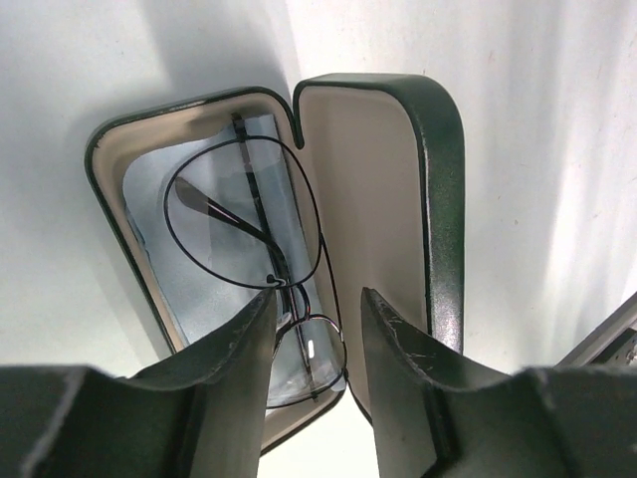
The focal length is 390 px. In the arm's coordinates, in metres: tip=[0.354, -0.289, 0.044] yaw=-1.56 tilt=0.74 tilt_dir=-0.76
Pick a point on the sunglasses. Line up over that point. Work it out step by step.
Sunglasses: pixel (242, 218)
Spot straight below the gripper: (288, 266)
Error right in the picture ~ -0.017 m
Error up in the picture ~ 0.023 m
Picture right, in the arm's axes = (cos(yaw), sin(yaw)) = (cos(-1.56), sin(-1.56)) = (0.011, -1.000)
Picture up, in the arm's axes = (-sin(yaw), cos(yaw)) = (1.000, 0.011)
Move = error right * picture right + error up * picture up = -0.017 * (0.011, -1.000) + 0.023 * (1.000, 0.011) = (0.023, 0.017) m
Target = tip + move = (0.354, -0.289) + (0.023, 0.017) = (0.377, -0.272) m
Distance to move = sqrt(0.023**2 + 0.017**2) = 0.029 m
Lined up already (within 0.02 m)? 0.029 >= 0.02, so no
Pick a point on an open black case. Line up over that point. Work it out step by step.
Open black case: pixel (444, 209)
Spot straight below the gripper: (288, 266)
Error right in the picture ~ 0.002 m
Error up in the picture ~ 0.044 m
Picture right, in the arm's axes = (cos(yaw), sin(yaw)) = (cos(-1.56), sin(-1.56)) = (0.011, -1.000)
Picture up, in the arm's axes = (-sin(yaw), cos(yaw)) = (1.000, 0.011)
Move = error right * picture right + error up * picture up = 0.002 * (0.011, -1.000) + 0.044 * (1.000, 0.011) = (0.044, -0.002) m
Target = tip + move = (0.354, -0.289) + (0.044, -0.002) = (0.398, -0.291) m
Distance to move = sqrt(0.044**2 + (-0.002)**2) = 0.044 m
Lined up already (within 0.02 m)? 0.044 >= 0.02, so no
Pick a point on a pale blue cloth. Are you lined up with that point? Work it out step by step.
Pale blue cloth: pixel (150, 215)
Spot straight below the gripper: (288, 266)
Error right in the picture ~ -0.050 m
Error up in the picture ~ 0.031 m
Picture right, in the arm's axes = (cos(yaw), sin(yaw)) = (cos(-1.56), sin(-1.56)) = (0.011, -1.000)
Picture up, in the arm's axes = (-sin(yaw), cos(yaw)) = (1.000, 0.011)
Move = error right * picture right + error up * picture up = -0.050 * (0.011, -1.000) + 0.031 * (1.000, 0.011) = (0.030, 0.050) m
Target = tip + move = (0.354, -0.289) + (0.030, 0.050) = (0.384, -0.239) m
Distance to move = sqrt(0.030**2 + 0.050**2) = 0.058 m
Lined up (within 0.02 m)? 0.058 >= 0.02, so no
